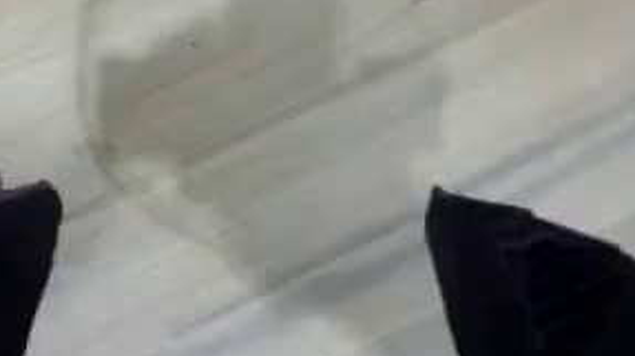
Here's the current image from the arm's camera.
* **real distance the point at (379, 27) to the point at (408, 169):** 8.6 cm
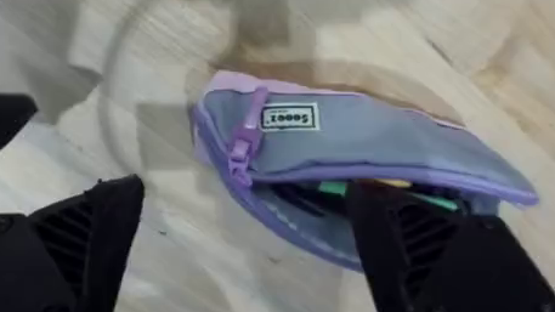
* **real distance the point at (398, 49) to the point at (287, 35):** 8.3 cm
